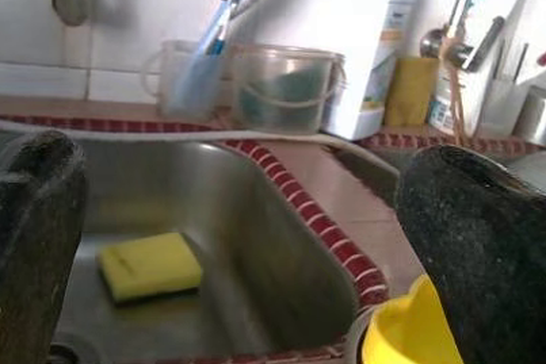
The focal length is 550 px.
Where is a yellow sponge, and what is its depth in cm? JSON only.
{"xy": [159, 264], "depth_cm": 56.6}
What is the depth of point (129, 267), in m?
0.557
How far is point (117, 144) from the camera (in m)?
0.558
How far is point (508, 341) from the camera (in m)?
0.071
